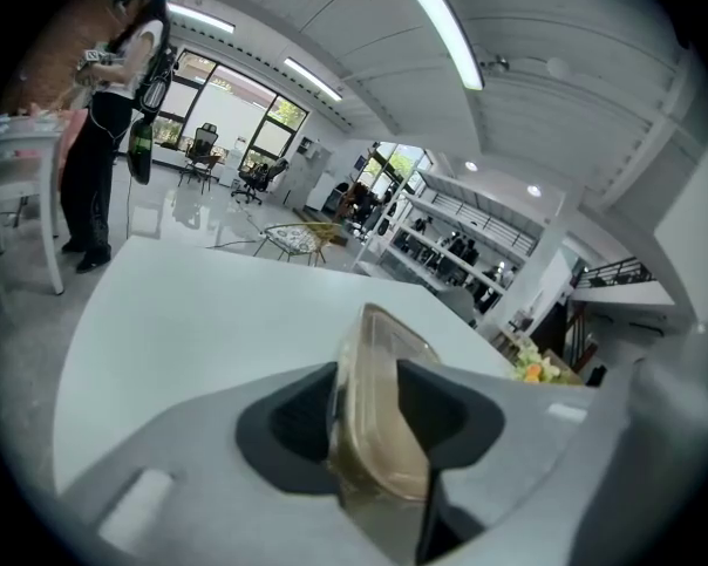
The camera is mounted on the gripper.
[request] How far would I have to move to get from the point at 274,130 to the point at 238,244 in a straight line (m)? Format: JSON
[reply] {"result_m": 3.57}
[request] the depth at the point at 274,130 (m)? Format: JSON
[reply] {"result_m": 3.26}
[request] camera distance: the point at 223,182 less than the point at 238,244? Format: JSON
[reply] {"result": false}
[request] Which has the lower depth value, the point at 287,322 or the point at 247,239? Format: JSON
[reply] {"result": "point at 287,322"}
